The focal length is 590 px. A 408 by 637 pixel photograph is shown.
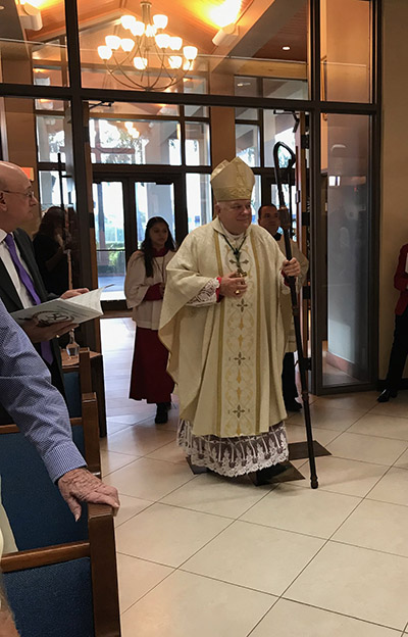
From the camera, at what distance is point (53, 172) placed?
4461 mm

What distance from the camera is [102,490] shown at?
106 cm

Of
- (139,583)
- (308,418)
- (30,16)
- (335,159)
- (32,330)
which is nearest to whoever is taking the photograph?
(32,330)

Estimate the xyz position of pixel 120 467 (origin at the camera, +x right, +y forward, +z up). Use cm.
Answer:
(-51, 364, -91)

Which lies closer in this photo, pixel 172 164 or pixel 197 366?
pixel 197 366

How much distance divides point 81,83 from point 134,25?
64cm

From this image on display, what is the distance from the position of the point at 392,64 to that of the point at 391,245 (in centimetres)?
147

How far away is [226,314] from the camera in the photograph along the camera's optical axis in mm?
3186

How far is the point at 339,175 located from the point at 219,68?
1356 millimetres

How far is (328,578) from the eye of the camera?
233 cm

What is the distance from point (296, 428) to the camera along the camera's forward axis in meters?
4.27

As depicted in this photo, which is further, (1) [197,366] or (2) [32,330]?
(1) [197,366]

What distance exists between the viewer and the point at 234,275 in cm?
310

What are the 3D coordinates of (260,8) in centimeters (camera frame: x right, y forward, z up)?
(44, 460, 240)

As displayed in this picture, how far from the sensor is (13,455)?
1.65 meters

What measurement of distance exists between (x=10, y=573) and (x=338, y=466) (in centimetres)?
282

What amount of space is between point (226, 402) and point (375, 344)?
2383 millimetres

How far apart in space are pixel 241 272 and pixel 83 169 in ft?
5.67

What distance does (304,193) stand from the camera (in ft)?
16.2

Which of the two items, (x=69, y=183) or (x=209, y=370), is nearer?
(x=209, y=370)

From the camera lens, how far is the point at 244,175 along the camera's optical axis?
3.14 metres

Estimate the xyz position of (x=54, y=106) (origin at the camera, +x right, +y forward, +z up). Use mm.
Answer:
(-1083, 4293, 1533)

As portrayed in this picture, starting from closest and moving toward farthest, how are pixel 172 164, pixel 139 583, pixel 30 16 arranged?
pixel 139 583
pixel 30 16
pixel 172 164
